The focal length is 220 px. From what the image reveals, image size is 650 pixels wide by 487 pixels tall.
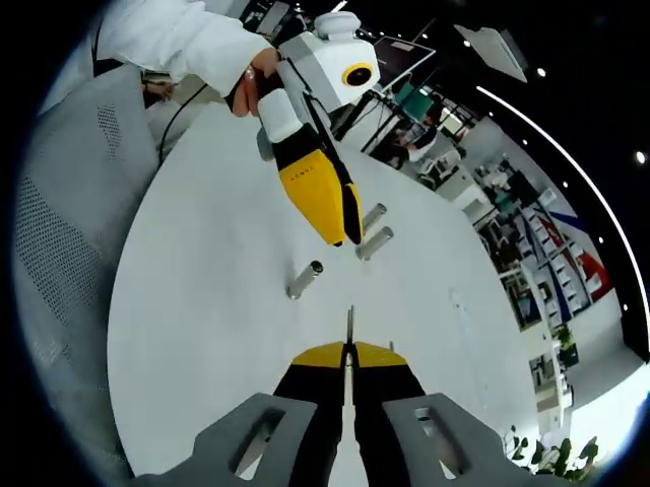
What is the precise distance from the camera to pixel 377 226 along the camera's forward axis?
1.352 feet

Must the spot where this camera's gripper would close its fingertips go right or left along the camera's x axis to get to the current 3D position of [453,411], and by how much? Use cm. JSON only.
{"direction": "right", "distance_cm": 3.1}

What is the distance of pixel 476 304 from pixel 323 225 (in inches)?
22.20

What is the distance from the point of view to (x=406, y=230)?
0.47m

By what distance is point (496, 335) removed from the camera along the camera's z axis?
0.48m

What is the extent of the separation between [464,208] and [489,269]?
306.1 centimetres

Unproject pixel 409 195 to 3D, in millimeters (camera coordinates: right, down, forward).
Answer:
(216, -162, 624)

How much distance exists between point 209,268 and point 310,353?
161 mm

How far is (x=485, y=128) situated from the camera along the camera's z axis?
3886 millimetres

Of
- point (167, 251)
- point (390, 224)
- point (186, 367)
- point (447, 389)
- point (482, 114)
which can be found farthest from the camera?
point (482, 114)

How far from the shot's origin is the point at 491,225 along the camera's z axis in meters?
3.72

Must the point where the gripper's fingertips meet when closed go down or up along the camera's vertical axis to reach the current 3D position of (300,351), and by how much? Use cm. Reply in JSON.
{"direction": "down", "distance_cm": 4.5}

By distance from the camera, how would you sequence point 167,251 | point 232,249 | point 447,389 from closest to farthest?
1. point 167,251
2. point 232,249
3. point 447,389

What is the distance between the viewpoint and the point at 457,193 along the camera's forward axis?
2.96 metres

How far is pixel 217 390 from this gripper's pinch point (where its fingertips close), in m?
0.13

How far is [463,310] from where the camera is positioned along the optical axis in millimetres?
431

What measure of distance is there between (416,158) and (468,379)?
7.888 ft

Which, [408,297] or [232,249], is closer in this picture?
[232,249]

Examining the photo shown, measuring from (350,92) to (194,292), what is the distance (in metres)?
0.23

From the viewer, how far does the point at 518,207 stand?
354.8cm

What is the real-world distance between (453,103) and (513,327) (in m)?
5.61

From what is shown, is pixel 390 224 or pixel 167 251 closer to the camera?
pixel 167 251

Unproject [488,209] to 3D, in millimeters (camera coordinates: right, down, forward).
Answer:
(2641, -688, 3142)

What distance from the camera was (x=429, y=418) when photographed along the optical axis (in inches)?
1.78

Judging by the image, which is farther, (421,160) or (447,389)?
(421,160)

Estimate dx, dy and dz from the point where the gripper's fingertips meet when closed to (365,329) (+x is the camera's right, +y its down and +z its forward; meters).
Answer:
(0.029, 0.042, 0.136)

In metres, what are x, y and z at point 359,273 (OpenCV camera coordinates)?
(0.029, 0.037, 0.314)
